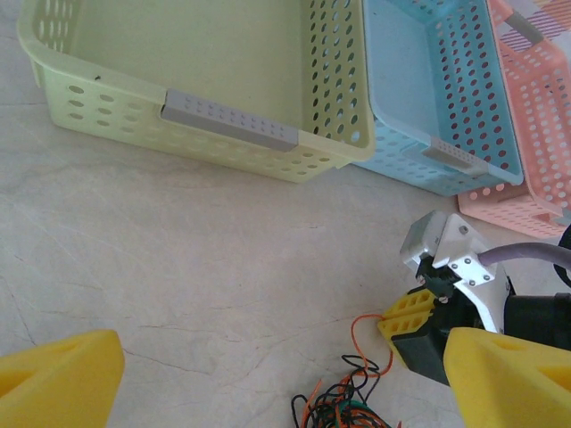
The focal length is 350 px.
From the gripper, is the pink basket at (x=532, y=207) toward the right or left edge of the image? right
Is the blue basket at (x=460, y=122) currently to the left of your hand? nope
